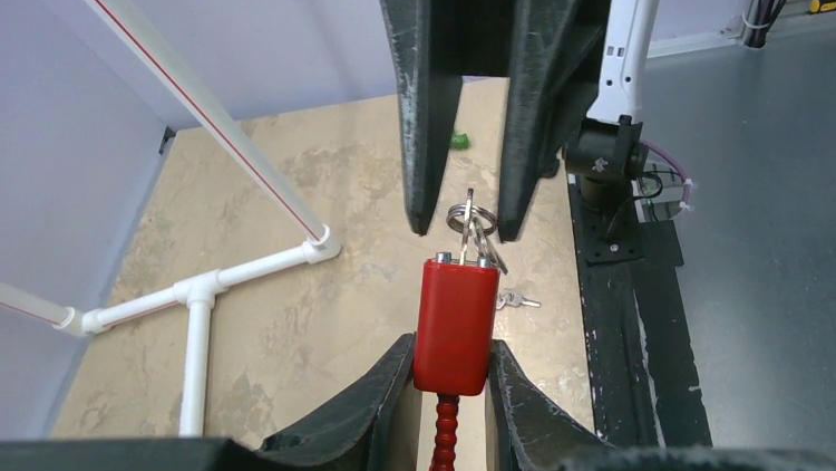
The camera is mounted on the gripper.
required jaw opening for the red lock located at column 460, row 286: 1.7 cm
the red lock located at column 460, row 286 overall length: 3.0 cm
